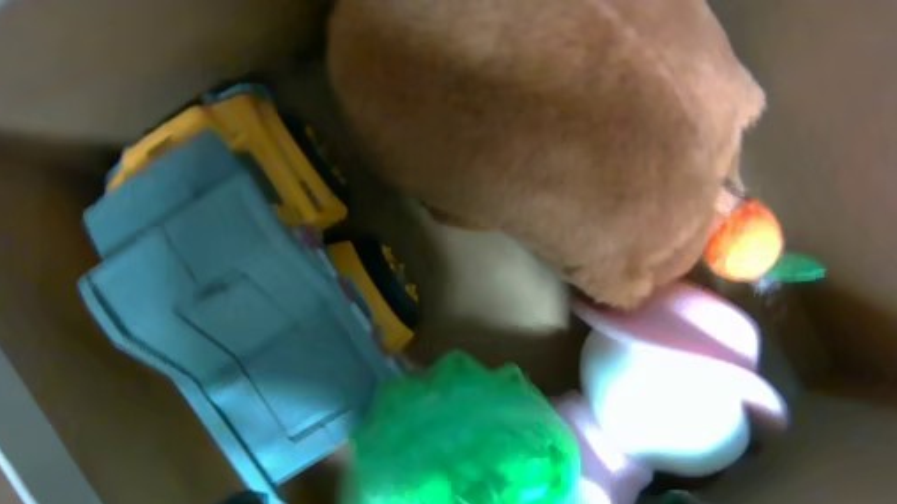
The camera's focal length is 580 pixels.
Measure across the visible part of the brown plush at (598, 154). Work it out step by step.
Actual size ≈ 9.0 cm
Edge pixels: (361, 154), (738, 154)
Apparent size = 738 − 361 = 377 px
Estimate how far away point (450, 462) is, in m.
0.116
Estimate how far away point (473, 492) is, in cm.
11.5
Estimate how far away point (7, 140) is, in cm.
13.2
